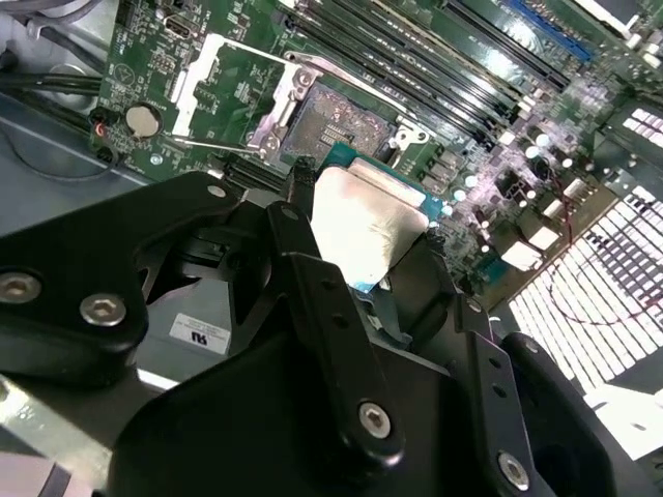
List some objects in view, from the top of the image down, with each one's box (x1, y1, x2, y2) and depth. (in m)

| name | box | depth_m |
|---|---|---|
| blue RAM slot | [503, 0, 593, 62] | 0.227 |
| green computer motherboard | [92, 0, 663, 286] | 0.251 |
| black RAM slot | [442, 0, 570, 92] | 0.220 |

